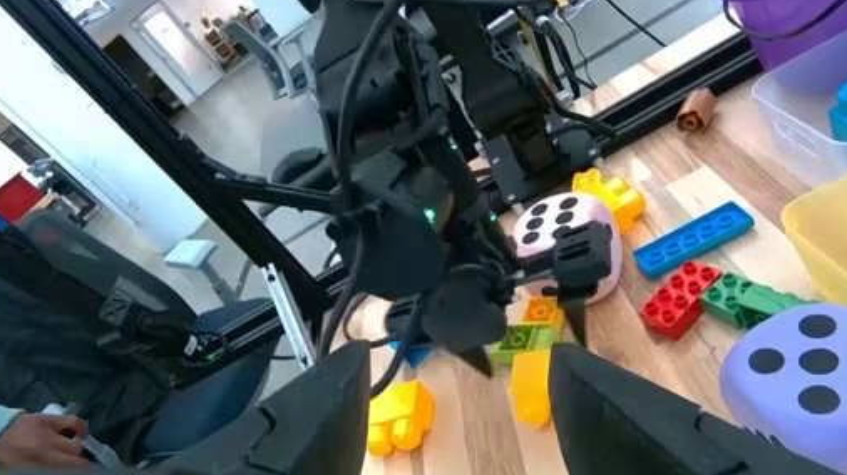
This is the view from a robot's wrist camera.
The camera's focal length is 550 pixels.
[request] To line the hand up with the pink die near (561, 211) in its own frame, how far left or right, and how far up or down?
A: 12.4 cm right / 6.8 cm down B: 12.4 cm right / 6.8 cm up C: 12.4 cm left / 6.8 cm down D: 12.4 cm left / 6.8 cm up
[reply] A: 12.4 cm right / 6.8 cm down
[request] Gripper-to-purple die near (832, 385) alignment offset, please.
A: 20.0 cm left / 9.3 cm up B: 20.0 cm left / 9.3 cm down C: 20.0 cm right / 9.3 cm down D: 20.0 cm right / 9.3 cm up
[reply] C: 20.0 cm right / 9.3 cm down
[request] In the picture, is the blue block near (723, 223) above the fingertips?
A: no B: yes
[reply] B: yes
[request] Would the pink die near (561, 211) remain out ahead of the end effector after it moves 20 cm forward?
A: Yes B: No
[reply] A: Yes
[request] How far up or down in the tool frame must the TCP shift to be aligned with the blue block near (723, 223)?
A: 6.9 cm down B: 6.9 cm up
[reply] A: 6.9 cm down
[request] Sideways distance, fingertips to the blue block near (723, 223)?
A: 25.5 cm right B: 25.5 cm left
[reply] A: 25.5 cm right
